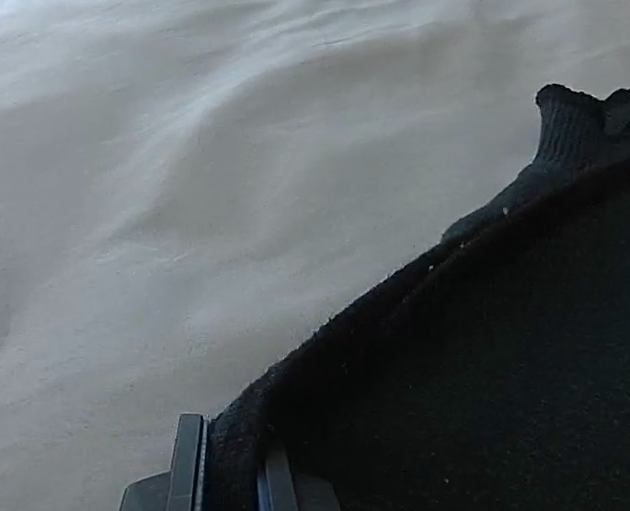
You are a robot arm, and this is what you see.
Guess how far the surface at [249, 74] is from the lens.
12.0 inches.
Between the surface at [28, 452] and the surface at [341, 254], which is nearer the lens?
The surface at [28, 452].
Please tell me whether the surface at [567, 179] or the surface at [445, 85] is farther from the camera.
The surface at [445, 85].
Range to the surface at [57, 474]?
5.6 inches.
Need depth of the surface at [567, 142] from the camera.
8.5 inches.
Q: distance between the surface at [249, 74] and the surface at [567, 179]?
7.3 inches.
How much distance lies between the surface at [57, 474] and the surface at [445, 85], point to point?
9.9 inches.
